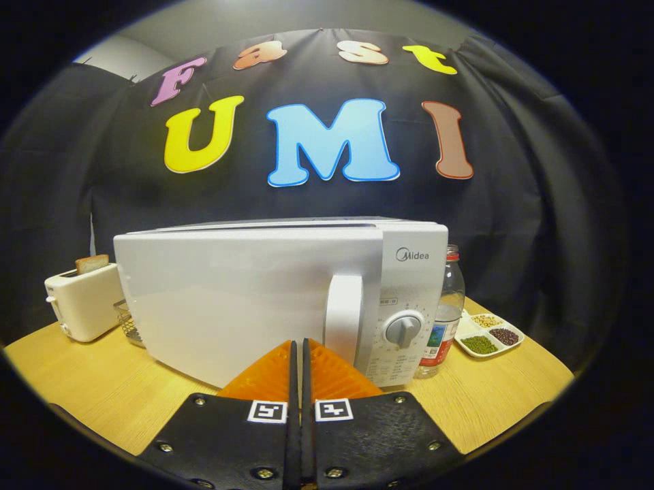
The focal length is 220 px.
### Estimate depth: the round dial at pixel (402, 329). (in mm) No need to be exact.
199mm

### Estimate depth: the point at (182, 363). (in mm) No need to be exact.
197mm

### Estimate depth: the point at (208, 186). (in mm) No need to be exact.
545mm

### Estimate depth: the point at (444, 342). (in mm) No need to be exact.
233mm

